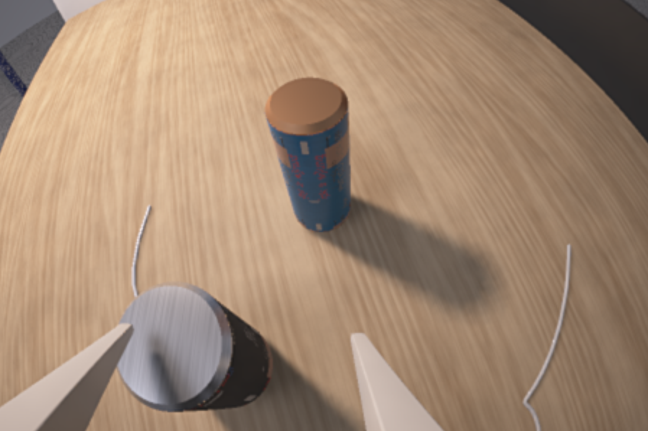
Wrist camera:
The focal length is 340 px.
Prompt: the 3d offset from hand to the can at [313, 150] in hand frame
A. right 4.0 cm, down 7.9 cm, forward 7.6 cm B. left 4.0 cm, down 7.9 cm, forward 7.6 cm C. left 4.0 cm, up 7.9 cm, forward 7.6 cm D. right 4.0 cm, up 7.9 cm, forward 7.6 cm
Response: D

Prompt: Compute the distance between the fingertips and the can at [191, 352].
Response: 2.7 cm

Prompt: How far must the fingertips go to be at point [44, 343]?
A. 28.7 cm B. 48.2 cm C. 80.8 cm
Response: A

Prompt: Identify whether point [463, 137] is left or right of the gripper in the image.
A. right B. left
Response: A

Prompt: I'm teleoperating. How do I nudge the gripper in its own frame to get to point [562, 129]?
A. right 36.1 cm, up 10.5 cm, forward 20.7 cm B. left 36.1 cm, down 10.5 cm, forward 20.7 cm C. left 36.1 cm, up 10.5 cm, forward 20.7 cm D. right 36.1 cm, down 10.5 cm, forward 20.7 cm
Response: A

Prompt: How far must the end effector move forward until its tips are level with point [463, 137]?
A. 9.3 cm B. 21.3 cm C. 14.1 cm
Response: B

